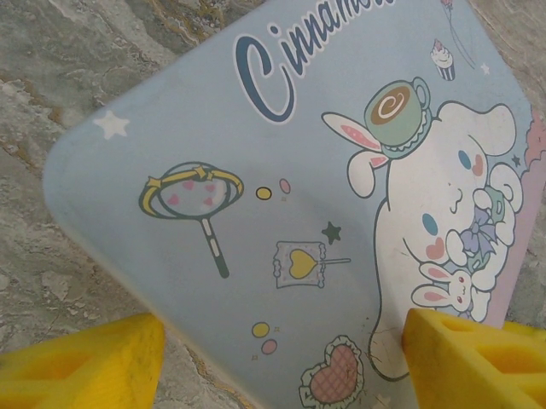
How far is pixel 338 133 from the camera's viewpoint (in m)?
0.092

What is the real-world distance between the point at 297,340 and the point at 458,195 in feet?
0.245

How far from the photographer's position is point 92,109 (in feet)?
0.448

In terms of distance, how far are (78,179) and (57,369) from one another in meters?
0.042

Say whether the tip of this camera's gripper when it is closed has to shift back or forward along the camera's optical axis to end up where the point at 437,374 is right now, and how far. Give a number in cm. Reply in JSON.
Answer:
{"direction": "back", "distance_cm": 1.9}

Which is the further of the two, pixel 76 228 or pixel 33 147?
pixel 33 147

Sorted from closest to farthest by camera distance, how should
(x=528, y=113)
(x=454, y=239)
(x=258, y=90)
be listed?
(x=258, y=90), (x=454, y=239), (x=528, y=113)

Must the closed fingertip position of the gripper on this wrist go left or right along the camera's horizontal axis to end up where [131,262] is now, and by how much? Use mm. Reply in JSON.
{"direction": "left", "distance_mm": 29}

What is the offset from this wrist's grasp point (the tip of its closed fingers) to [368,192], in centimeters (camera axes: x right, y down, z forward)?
(2.5, -3.8, 0.1)

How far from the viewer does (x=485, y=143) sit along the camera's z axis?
0.402ft

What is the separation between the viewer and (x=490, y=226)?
4.63 inches

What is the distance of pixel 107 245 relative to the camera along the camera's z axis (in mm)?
64

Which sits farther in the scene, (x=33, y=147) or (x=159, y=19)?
(x=159, y=19)

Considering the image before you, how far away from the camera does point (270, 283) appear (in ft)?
0.256

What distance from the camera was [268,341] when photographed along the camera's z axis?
77 millimetres

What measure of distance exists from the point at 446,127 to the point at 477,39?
0.046 meters

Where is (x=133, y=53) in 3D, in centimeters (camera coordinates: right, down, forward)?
(-6.2, -6.8, 14.9)

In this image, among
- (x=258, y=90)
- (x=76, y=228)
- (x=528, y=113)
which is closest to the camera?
(x=76, y=228)

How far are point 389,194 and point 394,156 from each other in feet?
0.041

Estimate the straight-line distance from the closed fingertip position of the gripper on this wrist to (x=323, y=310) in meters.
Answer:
0.017

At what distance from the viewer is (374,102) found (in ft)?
0.328

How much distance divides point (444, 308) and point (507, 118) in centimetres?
8.3

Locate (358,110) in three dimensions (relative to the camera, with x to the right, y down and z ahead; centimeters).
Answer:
(2.5, -2.7, 9.7)

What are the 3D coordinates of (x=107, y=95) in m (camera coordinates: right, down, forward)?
(-0.070, -0.046, 0.141)

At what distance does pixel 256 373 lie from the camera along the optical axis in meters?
0.075

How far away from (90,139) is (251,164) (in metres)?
0.034
